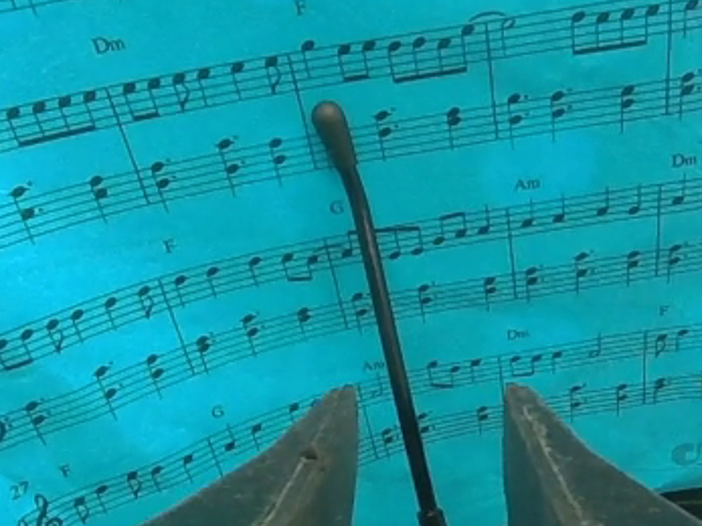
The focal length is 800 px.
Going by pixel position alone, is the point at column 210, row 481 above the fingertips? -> No.
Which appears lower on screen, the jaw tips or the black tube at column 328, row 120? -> The jaw tips.
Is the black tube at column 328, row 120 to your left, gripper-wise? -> Yes.
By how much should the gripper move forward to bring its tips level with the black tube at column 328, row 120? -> About 3.1 centimetres.
